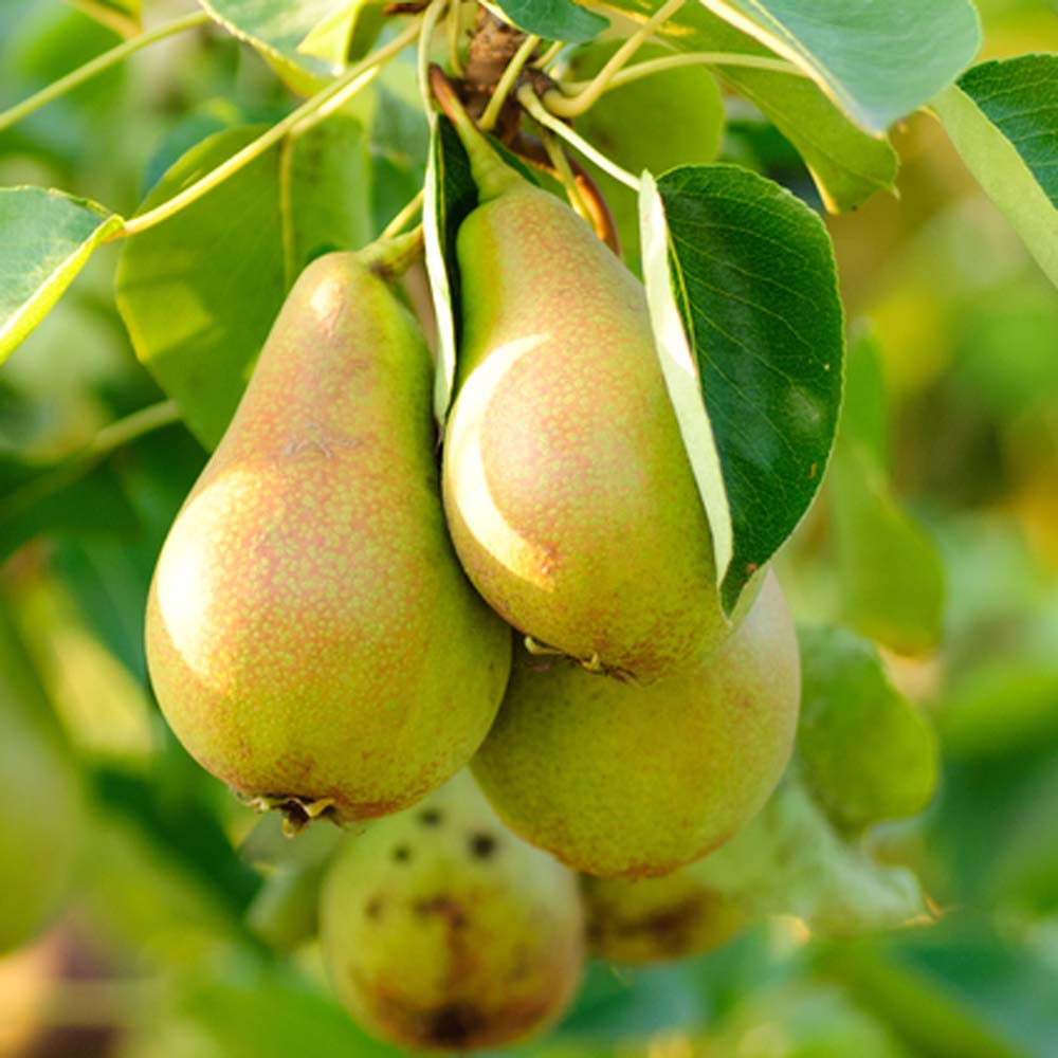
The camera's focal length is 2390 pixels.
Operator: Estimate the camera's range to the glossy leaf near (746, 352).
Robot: 408 mm
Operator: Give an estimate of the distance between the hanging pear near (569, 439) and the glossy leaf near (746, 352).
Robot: 43 mm
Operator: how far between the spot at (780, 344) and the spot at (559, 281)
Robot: 39 mm
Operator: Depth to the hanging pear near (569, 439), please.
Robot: 381 mm
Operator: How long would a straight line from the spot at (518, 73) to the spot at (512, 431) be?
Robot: 95 mm
